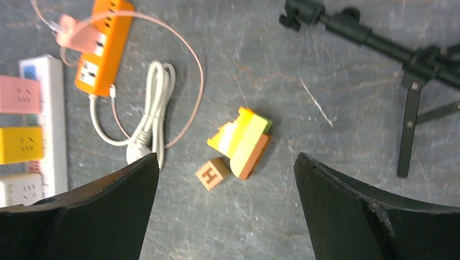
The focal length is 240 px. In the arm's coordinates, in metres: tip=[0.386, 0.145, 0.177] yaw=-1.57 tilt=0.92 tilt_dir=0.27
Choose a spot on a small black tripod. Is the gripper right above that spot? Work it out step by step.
Small black tripod: pixel (412, 81)
Going straight down, the gripper lands at: (267, 143)
Gap right in the image ~ 0.139 m
Gap up in the image ~ 0.061 m
Image right, in the arm's axes = (cos(yaw), sin(yaw)) = (cos(-1.57), sin(-1.57)) = (0.001, -1.000)
Image up, in the arm's axes = (-sin(yaw), cos(yaw)) = (1.000, 0.001)
Move = gap right * image right + gap up * image up = 0.139 * (0.001, -1.000) + 0.061 * (1.000, 0.001) = (0.061, -0.139) m
Goal = tip + move = (0.386, 0.145) + (0.061, -0.139) = (0.447, 0.006) m
Distance to move = sqrt(0.061**2 + (-0.139)**2) = 0.152 m
Lined up (within 0.02 m)? 0.152 >= 0.02, so no
